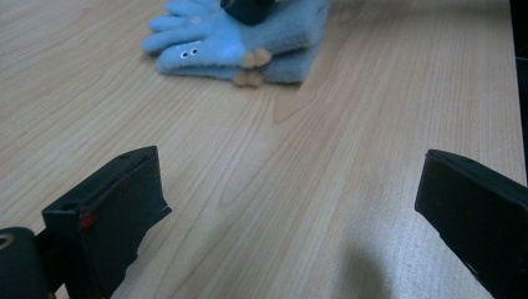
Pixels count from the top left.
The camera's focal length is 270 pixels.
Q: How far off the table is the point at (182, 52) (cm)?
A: about 1.7 centimetres
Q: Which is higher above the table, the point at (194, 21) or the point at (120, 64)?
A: the point at (194, 21)
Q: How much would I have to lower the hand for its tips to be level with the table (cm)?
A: about 2.1 centimetres
